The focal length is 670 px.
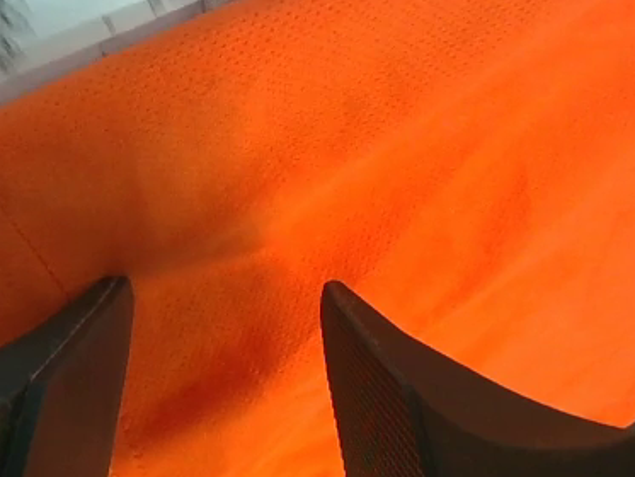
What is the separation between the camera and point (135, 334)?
147mm

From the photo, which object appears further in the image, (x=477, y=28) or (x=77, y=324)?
(x=477, y=28)

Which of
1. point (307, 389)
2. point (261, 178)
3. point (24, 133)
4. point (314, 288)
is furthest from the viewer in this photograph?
point (307, 389)

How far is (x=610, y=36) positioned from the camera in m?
0.179

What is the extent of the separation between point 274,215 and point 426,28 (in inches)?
1.96

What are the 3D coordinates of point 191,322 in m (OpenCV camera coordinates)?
(-0.029, 0.020, 0.154)

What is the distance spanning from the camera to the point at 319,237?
16.1cm

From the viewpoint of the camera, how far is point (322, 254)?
0.541 feet

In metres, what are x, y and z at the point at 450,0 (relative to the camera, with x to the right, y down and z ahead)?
(0.026, -0.048, 0.137)

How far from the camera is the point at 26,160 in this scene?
0.360ft

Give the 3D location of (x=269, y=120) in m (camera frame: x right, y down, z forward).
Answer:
(-0.009, -0.023, 0.131)

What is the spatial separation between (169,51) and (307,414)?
12.8 centimetres

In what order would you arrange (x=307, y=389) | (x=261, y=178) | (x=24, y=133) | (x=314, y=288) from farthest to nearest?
1. (x=307, y=389)
2. (x=314, y=288)
3. (x=261, y=178)
4. (x=24, y=133)

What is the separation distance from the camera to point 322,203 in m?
0.154

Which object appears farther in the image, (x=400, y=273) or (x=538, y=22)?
(x=400, y=273)

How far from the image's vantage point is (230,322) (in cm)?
16.0

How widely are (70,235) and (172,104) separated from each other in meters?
0.032

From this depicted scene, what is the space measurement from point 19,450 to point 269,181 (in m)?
0.079

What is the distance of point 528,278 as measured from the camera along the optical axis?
23.1cm

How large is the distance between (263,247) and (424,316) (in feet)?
0.233

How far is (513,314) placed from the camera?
239mm

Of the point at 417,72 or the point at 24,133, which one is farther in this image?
the point at 417,72

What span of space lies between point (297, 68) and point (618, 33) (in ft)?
0.323
